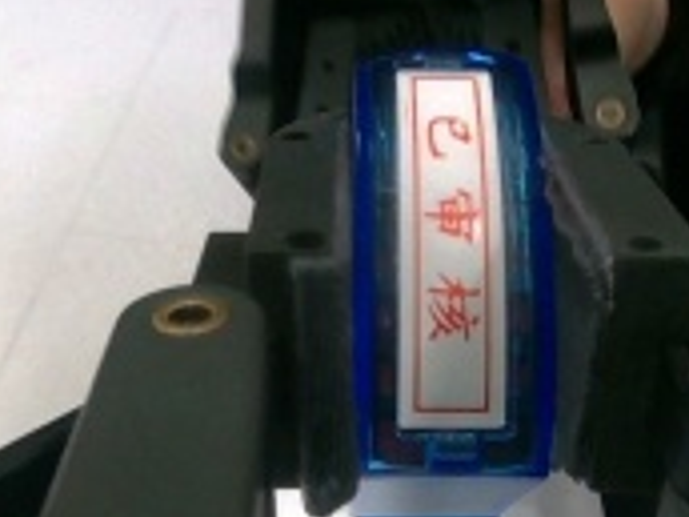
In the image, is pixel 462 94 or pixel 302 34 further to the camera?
pixel 302 34

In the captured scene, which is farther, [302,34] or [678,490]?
[302,34]

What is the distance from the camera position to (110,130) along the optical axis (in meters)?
0.393

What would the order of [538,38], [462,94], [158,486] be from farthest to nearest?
[538,38], [462,94], [158,486]

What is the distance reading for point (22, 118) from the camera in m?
0.395

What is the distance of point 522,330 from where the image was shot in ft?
0.322

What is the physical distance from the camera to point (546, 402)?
0.098 m

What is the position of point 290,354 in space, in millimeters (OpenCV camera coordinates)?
(-5, 10, 89)

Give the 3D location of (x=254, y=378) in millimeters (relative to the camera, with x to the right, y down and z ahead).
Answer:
(-7, 10, 72)

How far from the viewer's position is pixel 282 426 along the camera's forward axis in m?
0.092

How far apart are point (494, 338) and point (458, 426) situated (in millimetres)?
11

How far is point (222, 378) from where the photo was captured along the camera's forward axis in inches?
2.82

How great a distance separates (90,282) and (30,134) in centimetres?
9.9

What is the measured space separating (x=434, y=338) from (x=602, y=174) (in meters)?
0.027

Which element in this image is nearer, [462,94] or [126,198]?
[462,94]

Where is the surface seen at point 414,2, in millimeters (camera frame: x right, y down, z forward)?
(15, -53, 180)

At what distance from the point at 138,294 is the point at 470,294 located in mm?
241

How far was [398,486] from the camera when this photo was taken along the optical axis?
0.103 meters

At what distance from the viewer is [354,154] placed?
10.6 cm

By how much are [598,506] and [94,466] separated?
24.3 centimetres

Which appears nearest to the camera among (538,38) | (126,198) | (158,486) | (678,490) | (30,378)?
(158,486)

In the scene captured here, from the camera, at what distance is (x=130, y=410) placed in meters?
0.068
